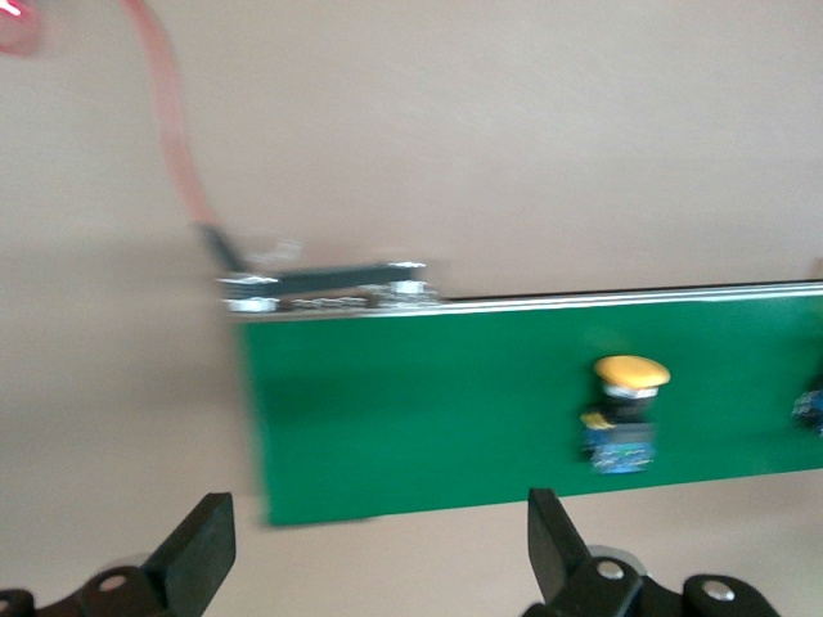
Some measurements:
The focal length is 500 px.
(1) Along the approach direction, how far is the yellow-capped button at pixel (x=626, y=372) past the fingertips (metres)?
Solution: ~0.177 m
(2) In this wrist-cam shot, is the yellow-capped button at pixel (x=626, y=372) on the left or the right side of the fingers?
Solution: right
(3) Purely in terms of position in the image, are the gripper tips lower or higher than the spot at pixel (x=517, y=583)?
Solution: higher
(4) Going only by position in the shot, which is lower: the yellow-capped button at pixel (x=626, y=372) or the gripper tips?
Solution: the gripper tips
